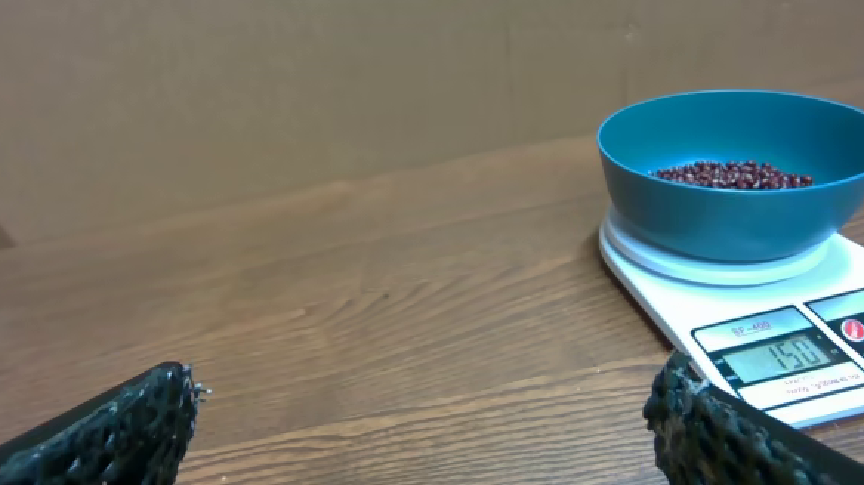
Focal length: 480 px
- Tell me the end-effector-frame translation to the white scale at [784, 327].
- 0.206 m right, then 0.105 m down, then 0.150 m forward
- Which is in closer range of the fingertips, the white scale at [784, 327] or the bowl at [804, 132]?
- The white scale
